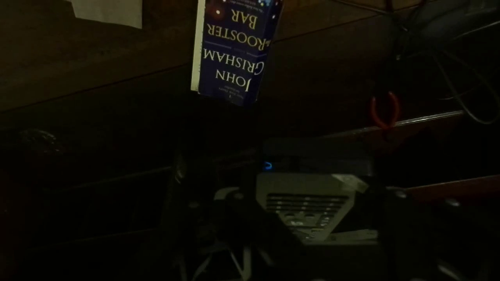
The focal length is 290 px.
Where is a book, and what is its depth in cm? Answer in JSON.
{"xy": [236, 22], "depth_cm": 36.1}
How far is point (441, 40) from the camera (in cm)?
41.9
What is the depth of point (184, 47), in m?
0.419
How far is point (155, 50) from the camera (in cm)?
42.4
